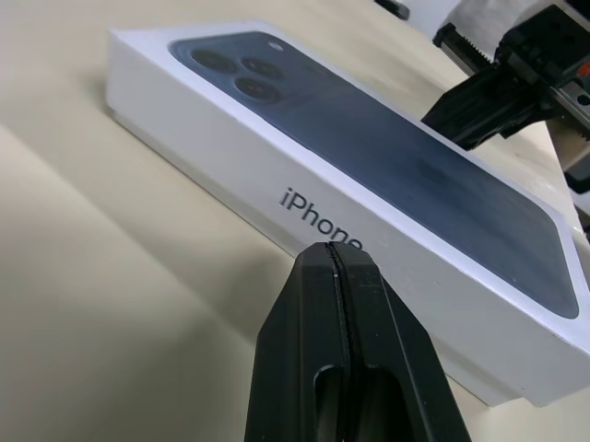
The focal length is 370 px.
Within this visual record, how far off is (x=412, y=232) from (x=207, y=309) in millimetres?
60

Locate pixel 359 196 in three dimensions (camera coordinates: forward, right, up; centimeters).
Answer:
(10.0, 1.7, 0.7)

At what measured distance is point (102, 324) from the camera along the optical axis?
0.286 feet

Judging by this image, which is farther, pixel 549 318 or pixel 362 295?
pixel 549 318

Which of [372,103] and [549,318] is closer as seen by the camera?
[549,318]

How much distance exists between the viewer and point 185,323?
96 mm

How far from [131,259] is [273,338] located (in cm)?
5.8

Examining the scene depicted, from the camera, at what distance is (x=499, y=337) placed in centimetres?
10.1

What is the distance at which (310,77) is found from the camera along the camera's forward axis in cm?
15.0

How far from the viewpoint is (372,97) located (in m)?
0.17

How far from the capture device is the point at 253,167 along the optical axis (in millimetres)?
110

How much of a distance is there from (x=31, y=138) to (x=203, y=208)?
57 millimetres

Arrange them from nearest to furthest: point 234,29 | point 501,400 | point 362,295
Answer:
point 362,295 < point 501,400 < point 234,29

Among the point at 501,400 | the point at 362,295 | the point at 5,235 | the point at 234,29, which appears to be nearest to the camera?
the point at 362,295

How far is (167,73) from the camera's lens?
0.11 m

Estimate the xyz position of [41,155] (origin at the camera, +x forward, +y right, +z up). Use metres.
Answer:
(0.109, -0.078, 0.021)

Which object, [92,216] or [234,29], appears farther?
[234,29]

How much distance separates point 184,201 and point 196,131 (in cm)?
2.4

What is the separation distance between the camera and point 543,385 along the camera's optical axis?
0.341ft

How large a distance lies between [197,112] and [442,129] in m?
0.14

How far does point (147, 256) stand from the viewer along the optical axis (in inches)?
4.08

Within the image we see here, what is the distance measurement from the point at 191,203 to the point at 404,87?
0.852 feet

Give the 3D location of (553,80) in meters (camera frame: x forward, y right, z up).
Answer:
(0.172, 0.124, 0.069)
